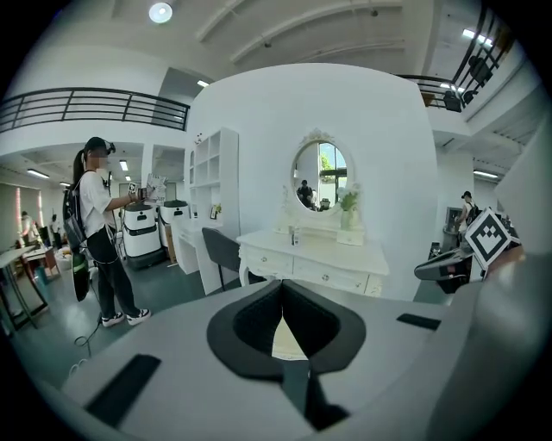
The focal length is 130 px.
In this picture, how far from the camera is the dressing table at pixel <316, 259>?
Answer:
63 cm
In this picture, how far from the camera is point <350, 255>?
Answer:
64 cm
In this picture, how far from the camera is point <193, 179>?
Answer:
171 cm
